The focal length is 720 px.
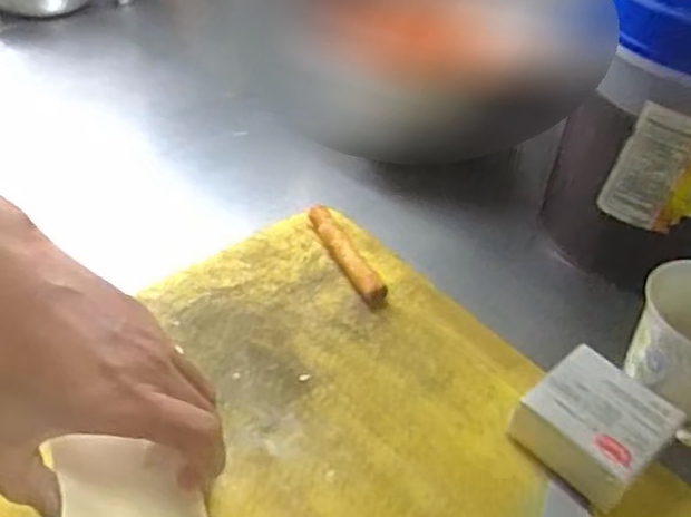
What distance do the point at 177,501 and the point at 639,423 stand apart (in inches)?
10.98

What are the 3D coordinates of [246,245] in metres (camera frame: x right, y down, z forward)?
(-0.079, -0.010, 0.578)

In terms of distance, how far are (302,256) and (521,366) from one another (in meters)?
0.19

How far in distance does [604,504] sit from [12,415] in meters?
0.33

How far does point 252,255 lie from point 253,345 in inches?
3.73

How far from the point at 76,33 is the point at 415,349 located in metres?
0.62

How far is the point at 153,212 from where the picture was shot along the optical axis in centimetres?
81.7

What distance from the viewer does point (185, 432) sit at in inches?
13.54

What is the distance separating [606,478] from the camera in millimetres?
418

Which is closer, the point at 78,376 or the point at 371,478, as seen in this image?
the point at 78,376

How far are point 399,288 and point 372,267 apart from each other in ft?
0.09

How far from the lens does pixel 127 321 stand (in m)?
0.36

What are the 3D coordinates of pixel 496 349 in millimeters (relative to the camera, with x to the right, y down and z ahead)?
(108, 65, 517)

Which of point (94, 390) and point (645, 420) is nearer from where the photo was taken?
point (94, 390)

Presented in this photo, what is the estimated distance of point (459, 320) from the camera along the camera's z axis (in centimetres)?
53.3

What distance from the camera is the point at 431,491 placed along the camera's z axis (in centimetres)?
43.1

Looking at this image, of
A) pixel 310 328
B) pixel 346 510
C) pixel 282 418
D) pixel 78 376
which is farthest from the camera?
pixel 310 328

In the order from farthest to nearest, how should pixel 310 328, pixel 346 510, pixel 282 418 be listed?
pixel 310 328 > pixel 282 418 > pixel 346 510

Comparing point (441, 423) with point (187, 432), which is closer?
point (187, 432)

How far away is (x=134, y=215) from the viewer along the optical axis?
828 millimetres

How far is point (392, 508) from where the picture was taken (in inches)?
16.51

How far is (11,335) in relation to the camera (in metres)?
0.33

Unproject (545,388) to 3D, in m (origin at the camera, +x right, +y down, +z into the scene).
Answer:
(0.126, 0.082, 0.454)
